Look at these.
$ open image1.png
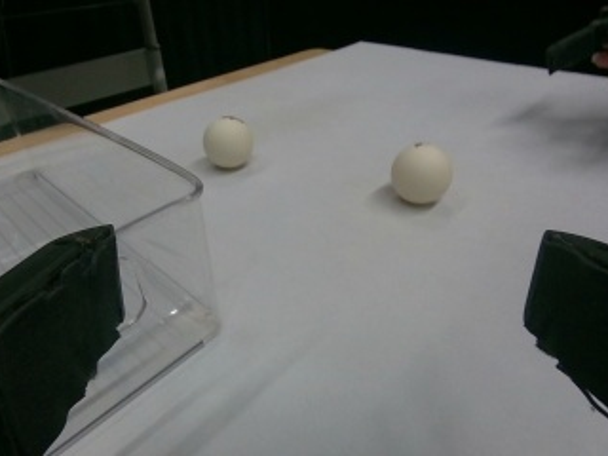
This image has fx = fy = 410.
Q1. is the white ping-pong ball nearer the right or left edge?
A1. Right.

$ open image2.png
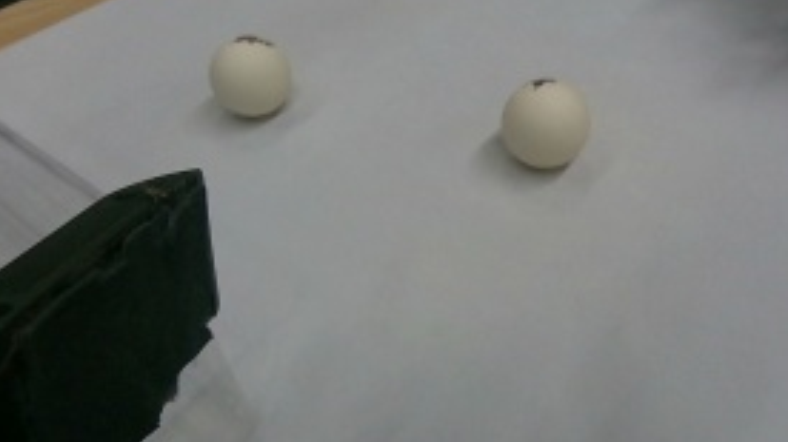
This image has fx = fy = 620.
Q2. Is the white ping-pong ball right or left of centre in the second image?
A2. Right.

